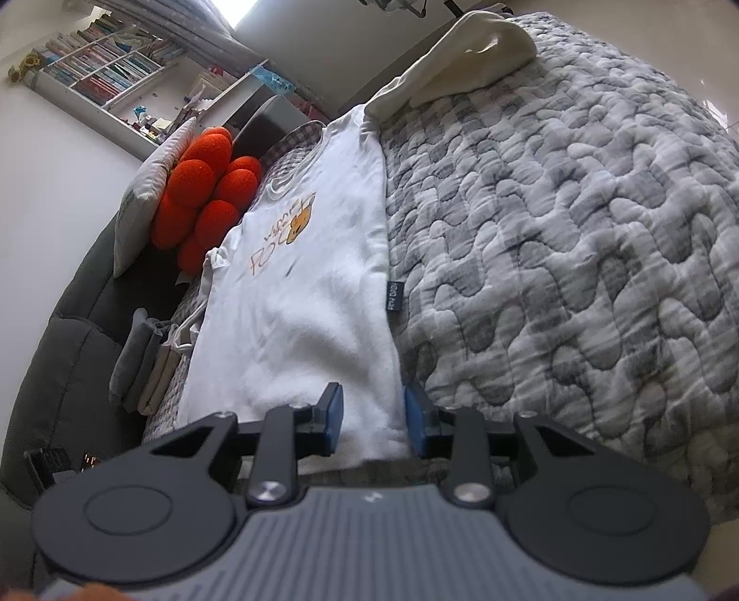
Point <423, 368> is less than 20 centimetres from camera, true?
Yes

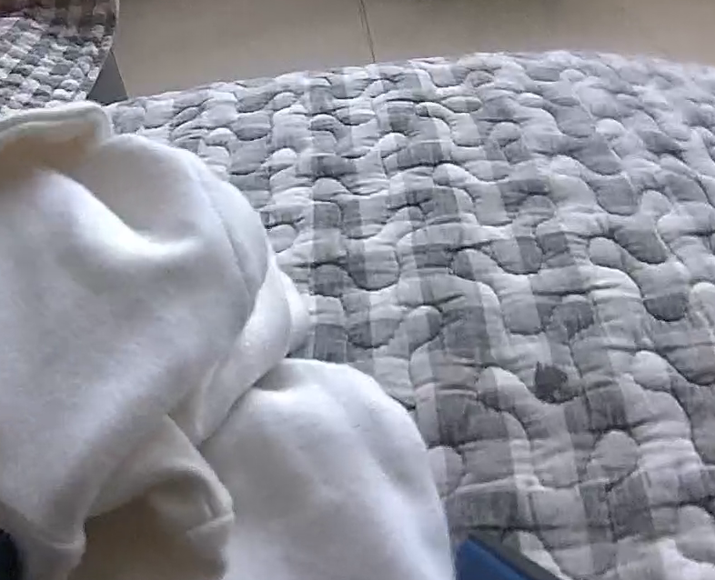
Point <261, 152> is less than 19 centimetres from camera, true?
No

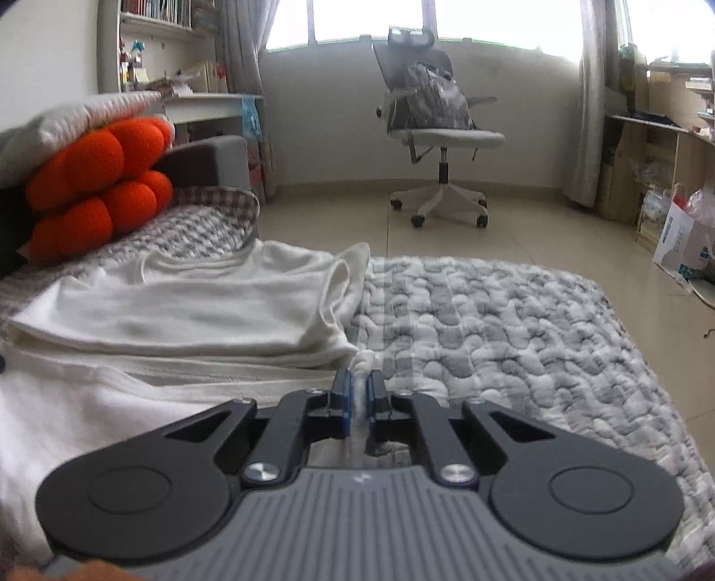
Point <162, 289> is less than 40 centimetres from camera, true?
Yes

